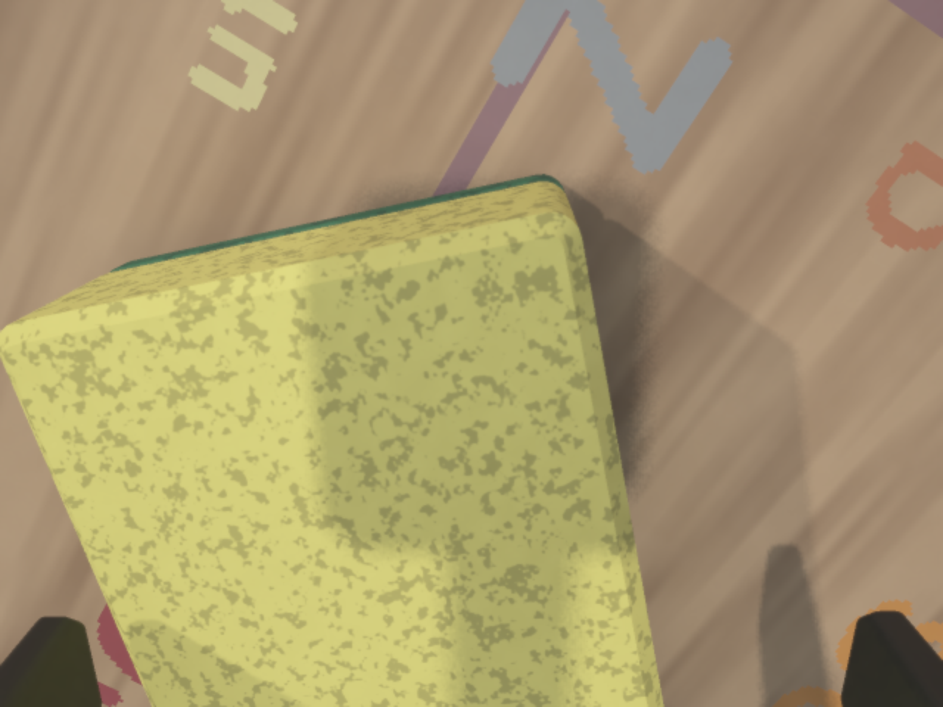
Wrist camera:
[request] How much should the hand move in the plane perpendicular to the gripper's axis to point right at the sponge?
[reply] To point right at the sponge, I need to shift 1.3 cm left and 2.5 cm up.
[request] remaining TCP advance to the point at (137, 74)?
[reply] The approach-axis offset between the TCP and the point at (137, 74) is 3.8 cm.
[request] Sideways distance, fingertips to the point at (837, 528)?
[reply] The lateral shift required before the jaws line up with the point at (837, 528) is 5.6 cm right.
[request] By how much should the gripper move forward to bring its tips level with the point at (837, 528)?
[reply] The axial distance from the jaws to the point at (837, 528) is 3.1 cm.
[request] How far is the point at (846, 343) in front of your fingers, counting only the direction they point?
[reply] The axial distance from the jaws to the point at (846, 343) is 3.2 cm.
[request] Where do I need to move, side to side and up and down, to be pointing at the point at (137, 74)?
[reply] To line the gripper up with the point at (137, 74), it should move 4.4 cm left and 6.3 cm up.
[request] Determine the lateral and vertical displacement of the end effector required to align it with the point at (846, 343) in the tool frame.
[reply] Lining up the fingers on the point at (846, 343) means moving them 5.3 cm right and 2.8 cm up.
